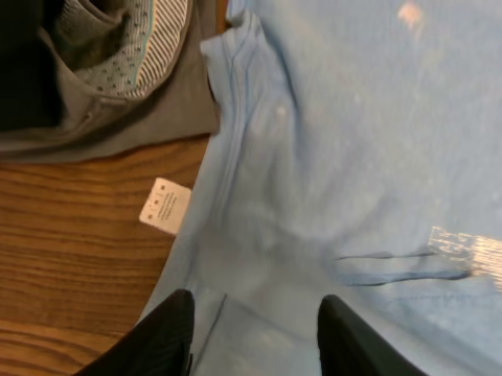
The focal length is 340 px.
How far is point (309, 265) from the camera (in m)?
0.186
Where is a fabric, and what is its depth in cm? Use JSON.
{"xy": [390, 193], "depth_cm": 19.1}
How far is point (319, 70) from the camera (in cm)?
20.0
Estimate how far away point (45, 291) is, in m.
0.186
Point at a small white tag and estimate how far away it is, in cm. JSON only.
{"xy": [163, 213], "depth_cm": 19.1}
